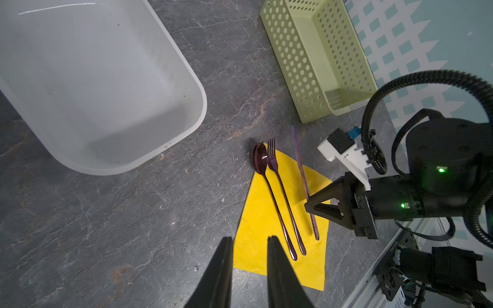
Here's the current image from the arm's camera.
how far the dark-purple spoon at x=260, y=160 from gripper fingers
It measures 21.5 centimeters.
